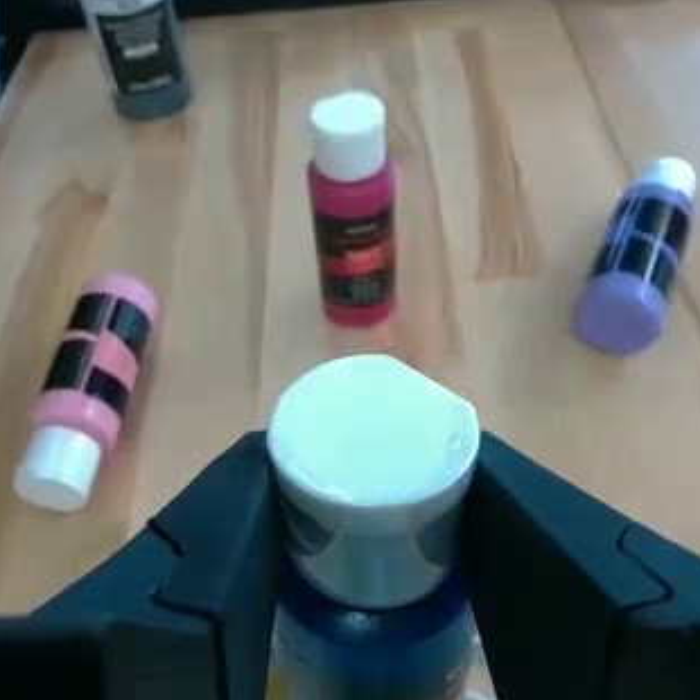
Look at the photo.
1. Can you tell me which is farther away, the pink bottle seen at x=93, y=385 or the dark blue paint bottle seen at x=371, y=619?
The pink bottle.
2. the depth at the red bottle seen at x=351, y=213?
27.9 centimeters.
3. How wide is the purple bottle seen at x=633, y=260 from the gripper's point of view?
3.2 centimeters.
